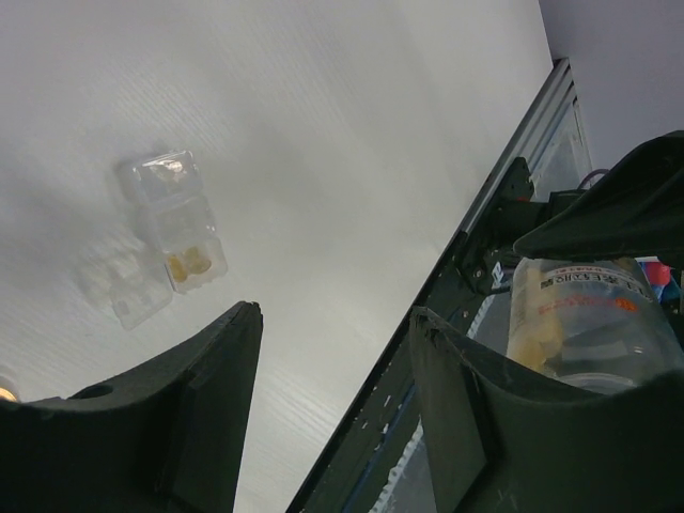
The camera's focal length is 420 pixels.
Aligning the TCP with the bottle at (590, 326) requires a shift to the right.
